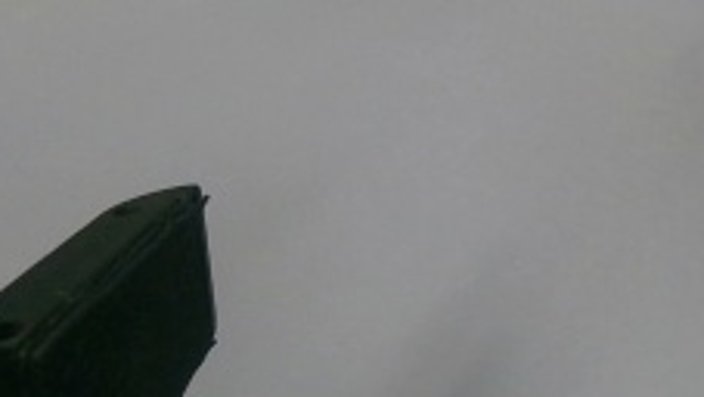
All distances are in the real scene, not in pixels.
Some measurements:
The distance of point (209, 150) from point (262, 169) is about 2.2 centimetres.
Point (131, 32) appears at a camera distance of 29.6 centimetres.
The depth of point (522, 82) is 26.0 centimetres.
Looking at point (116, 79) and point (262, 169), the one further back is point (116, 79).
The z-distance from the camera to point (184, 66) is 27.8 centimetres.
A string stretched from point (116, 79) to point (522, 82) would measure 15.9 centimetres.
